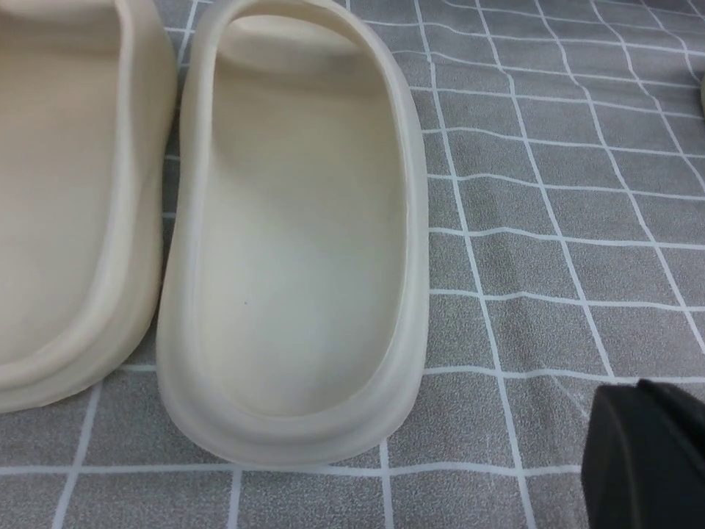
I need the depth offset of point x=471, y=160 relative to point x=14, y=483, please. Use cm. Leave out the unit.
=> 14.3
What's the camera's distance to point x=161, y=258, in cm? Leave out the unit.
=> 25.9
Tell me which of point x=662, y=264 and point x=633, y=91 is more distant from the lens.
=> point x=633, y=91
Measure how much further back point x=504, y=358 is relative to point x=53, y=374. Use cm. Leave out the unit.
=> 4.9
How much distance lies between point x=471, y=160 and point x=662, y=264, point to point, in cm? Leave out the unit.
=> 10.6
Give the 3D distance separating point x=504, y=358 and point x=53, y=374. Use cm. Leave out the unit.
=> 15.8
